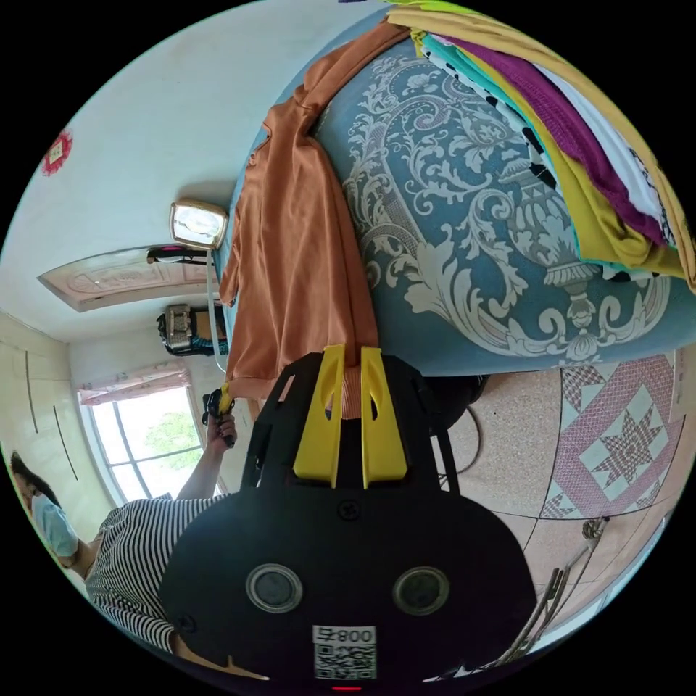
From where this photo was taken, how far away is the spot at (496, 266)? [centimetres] 10.9
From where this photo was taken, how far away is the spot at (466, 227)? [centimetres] 11.8
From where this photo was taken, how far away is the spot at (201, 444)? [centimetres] 235.3
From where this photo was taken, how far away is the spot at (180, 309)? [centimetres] 171.5
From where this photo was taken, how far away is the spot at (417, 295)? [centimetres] 16.2
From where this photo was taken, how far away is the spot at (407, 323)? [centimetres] 17.5
